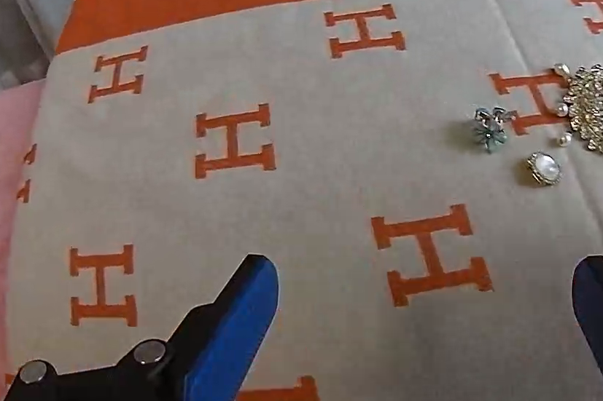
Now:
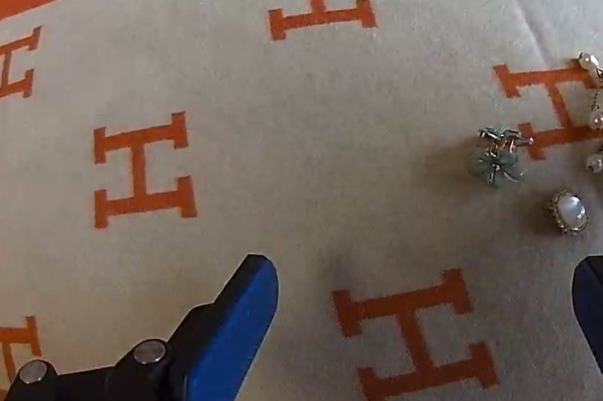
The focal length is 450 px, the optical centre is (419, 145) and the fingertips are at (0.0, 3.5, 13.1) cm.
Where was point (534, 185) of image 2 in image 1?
[519, 151]
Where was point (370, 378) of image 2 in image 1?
[395, 278]
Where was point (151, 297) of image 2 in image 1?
[236, 227]
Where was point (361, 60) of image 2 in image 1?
[395, 71]
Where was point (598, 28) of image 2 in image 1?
[572, 46]
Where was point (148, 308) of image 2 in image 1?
[233, 236]
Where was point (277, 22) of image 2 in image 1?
[335, 46]
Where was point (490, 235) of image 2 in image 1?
[486, 183]
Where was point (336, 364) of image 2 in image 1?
[371, 268]
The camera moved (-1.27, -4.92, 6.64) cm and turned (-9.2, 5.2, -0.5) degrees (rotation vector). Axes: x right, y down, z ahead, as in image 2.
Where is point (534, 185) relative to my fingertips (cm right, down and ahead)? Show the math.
Same point in image 1: (519, 151)
Lens distortion: small
Without the rotation = (519, 151) rotated by (9.2, -5.2, 0.5) degrees = (478, 79)
Disparity in y = 79 − 185 = -106 px
Pixels from centre = 79 − 145 = -66 px
Depth = (focal length × move down − pixels from centre × move ahead) ÷ disparity = (450 × (-4.92) − (-66) × 6.64) ÷ (-106) = (-2214 − (-438.24)) ÷ (-106) = -1775.76 ÷ (-106) = 16.8 cm
Right of the camera = (x − centre x) × depth ÷ focal length = (534 − 419) × 16.8 ÷ 450 = 4.3 cm
Down from the camera = (y − centre y) × depth ÷ focal length = (185 − 145) × 16.8 ÷ 450 = 1.5 cm
From the fingertips = (right, down, depth) − fingertips = (4.3, 1.5, 16.8) − (0.0, 3.5, 13.1) = (4.3, -2.0, 3.7) cm
Would closing now pinch that exact spot? no
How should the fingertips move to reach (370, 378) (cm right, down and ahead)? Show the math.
Same point in image 1: (395, 278)
Lens distortion: too large to triangulate
Estimated depth ≈ 13.5 cm
Right of the camera ≈ -1.7 cm
Down from the camera ≈ 7.8 cm
From the fingertips = (right, down, depth) − fingertips = (-1.7, 7.8, 13.5) − (0.0, 3.5, 13.1) = (-1.7, 4.3, 0.4) cm
Would closing now pinch that exact spot? no
